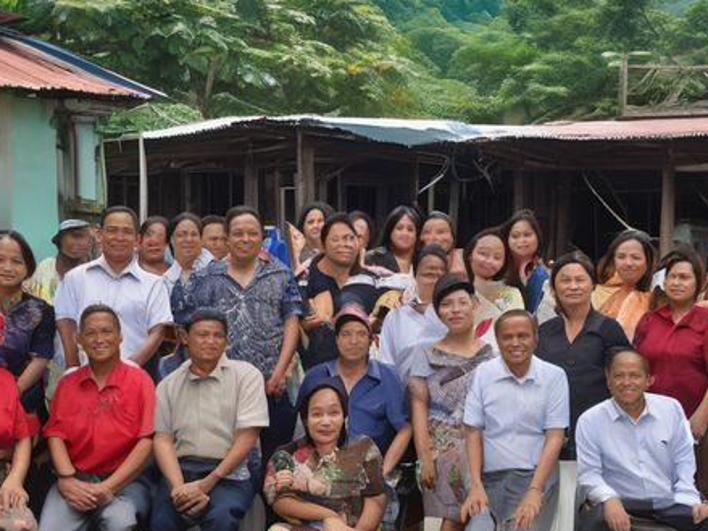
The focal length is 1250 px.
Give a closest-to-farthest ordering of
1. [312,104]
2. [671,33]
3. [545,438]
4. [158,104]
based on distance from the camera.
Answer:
1. [545,438]
2. [158,104]
3. [312,104]
4. [671,33]

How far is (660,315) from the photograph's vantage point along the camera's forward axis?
17.7ft

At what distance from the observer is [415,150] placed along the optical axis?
14.6 meters

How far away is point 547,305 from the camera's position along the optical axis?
5887 millimetres

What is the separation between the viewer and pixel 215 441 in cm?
504

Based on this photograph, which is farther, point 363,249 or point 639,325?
point 363,249

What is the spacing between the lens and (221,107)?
903 inches

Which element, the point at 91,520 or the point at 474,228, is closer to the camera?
the point at 91,520

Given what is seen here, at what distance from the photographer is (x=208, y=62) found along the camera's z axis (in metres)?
21.4

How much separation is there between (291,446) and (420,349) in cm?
70

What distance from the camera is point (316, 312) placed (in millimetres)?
6019

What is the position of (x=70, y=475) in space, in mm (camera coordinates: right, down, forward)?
(-1115, 826, 4993)

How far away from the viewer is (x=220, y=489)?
499cm

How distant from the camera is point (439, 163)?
1588 cm

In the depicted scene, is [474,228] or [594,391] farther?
[474,228]

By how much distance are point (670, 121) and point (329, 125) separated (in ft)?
15.5

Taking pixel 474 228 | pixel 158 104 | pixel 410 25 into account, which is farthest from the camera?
pixel 410 25

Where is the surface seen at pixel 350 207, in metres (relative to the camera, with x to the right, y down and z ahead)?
(-0.04, -0.79, 17.24)

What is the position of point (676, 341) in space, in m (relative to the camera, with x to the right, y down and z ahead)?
(1.38, 0.32, 5.29)

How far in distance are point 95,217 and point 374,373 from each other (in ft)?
22.6

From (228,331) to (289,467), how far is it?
2.89ft

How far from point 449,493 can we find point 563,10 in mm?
26410

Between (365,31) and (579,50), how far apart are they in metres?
5.98
